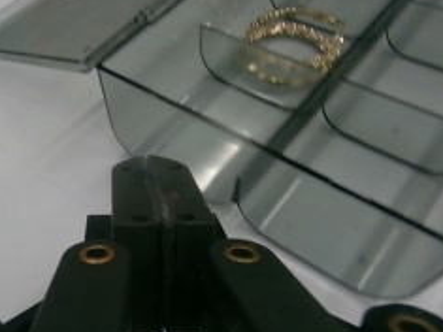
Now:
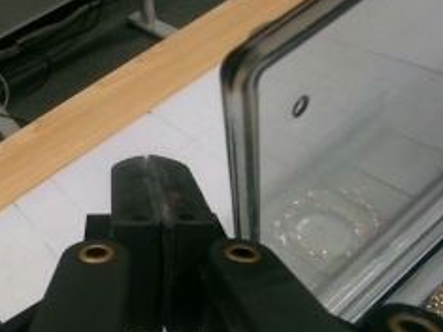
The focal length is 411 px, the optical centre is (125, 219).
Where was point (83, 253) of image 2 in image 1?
on the gripper
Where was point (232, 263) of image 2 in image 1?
on the gripper
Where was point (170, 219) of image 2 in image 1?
on the gripper
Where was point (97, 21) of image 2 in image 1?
out of view
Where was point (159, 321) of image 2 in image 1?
on the gripper
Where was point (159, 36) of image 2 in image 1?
out of view
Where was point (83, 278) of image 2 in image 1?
on the gripper
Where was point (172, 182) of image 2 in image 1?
on the gripper
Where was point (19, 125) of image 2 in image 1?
out of view
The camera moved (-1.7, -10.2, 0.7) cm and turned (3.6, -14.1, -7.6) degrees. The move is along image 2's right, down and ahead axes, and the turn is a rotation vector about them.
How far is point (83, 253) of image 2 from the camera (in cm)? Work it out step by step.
Same point in image 1: it moves with the camera, so can't triangulate
Depth by eye ~ 8.1 cm
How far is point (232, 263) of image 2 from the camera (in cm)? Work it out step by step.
Same point in image 1: it moves with the camera, so can't triangulate
Depth by eye ~ 7.7 cm
